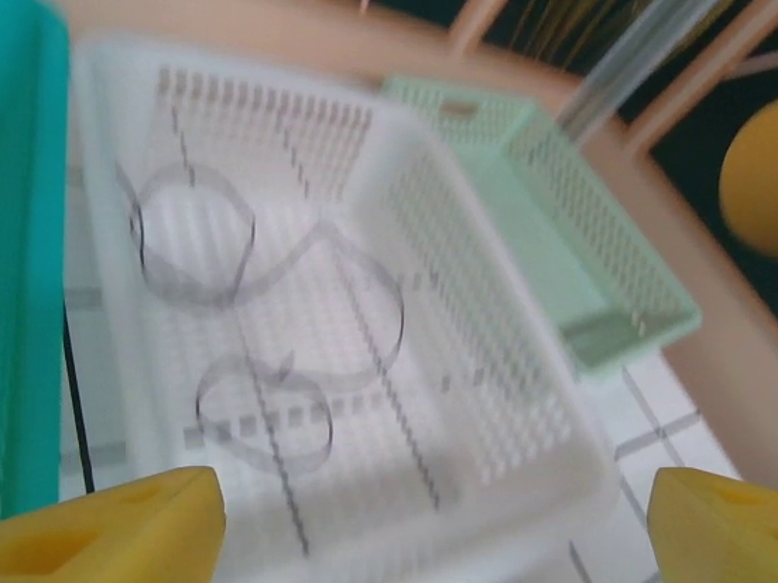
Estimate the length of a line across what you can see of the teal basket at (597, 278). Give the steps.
Real size ≈ 33.4 cm
Edge pixels: (462, 87), (647, 351)
Size in pixels = √((647 - 462)² + (351 - 87)²) = 322 px
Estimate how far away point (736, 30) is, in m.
0.64
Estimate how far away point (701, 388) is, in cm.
68.5
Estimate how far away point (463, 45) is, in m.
0.61
